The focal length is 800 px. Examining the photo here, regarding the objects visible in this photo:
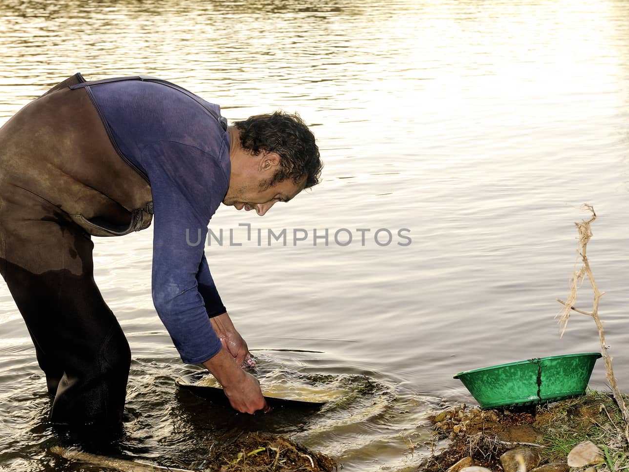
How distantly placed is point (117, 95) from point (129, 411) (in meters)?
1.88

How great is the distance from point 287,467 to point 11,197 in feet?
5.22

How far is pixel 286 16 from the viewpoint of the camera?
1053 inches

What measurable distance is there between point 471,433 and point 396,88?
10.9 m

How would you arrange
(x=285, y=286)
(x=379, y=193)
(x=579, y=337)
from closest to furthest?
(x=579, y=337), (x=285, y=286), (x=379, y=193)

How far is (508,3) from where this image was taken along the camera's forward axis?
3022 cm

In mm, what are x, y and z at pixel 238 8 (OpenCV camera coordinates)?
(-2722, -8189, 28671)

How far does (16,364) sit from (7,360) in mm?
93

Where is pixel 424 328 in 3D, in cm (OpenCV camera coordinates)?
(74, 62, 540)

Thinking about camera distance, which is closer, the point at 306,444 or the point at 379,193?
the point at 306,444

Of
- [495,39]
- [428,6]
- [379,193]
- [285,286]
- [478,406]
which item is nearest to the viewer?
[478,406]

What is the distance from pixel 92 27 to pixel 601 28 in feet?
47.9

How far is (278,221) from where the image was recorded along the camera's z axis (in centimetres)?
769

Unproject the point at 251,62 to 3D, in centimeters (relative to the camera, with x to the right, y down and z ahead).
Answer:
(-137, -374, 1727)

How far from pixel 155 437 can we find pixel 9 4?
29.2m

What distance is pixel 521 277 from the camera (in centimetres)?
610

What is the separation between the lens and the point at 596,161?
924cm

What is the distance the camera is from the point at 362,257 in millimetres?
6683

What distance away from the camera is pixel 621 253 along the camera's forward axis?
6435mm

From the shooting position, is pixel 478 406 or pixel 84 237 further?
pixel 478 406

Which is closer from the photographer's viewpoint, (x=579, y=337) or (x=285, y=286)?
(x=579, y=337)

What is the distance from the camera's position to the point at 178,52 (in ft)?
61.7

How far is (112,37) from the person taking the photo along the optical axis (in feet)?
69.8
